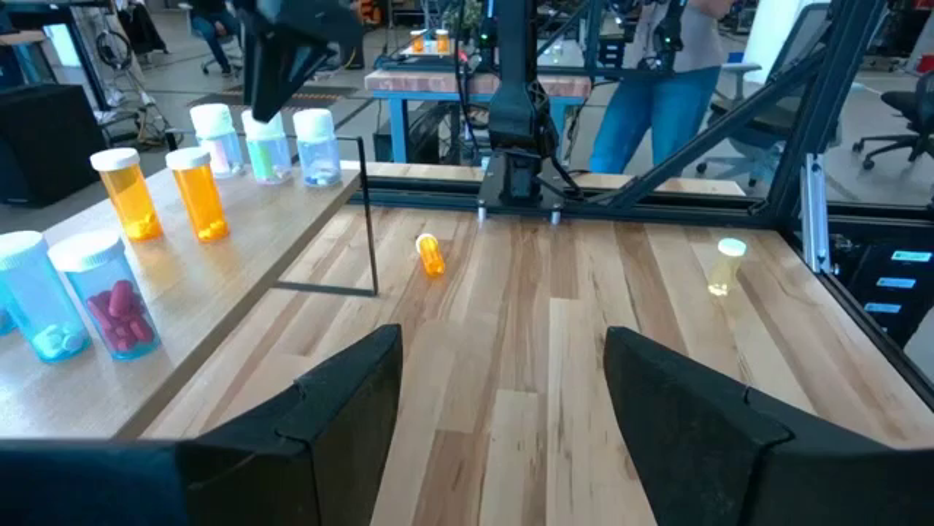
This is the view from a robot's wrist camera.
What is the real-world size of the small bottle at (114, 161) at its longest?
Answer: roughly 6.5 cm
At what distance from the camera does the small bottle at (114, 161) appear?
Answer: roughly 31.6 cm
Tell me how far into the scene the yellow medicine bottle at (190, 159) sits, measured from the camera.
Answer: roughly 31.6 cm
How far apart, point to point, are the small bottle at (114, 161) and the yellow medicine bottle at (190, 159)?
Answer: roughly 5.2 cm
